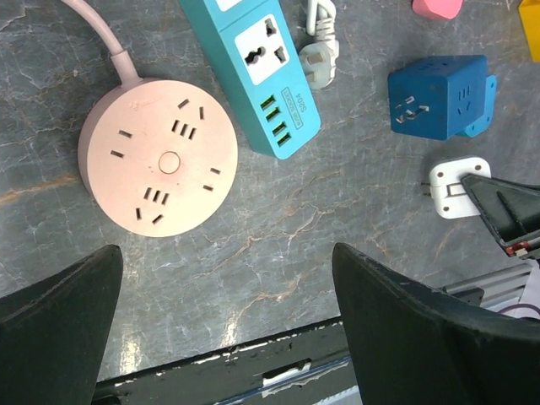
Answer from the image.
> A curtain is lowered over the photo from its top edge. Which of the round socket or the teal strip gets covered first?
The teal strip
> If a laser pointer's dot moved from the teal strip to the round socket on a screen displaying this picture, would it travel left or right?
Left
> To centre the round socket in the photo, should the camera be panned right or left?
Left
